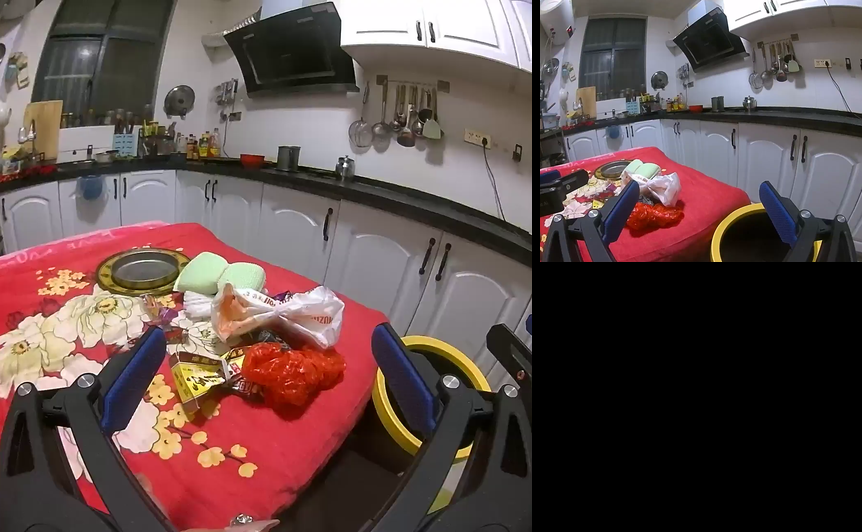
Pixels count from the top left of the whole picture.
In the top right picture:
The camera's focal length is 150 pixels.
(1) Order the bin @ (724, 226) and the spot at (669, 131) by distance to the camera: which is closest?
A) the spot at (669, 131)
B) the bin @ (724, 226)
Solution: B
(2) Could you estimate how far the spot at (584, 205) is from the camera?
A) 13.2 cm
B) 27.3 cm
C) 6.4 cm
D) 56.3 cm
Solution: B
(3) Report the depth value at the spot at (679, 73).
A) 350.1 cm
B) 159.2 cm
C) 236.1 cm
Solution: C
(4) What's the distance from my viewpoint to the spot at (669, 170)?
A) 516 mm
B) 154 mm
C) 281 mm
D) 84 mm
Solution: A
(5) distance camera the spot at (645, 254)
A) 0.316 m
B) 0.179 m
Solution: B
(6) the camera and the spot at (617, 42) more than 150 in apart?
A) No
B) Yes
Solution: A
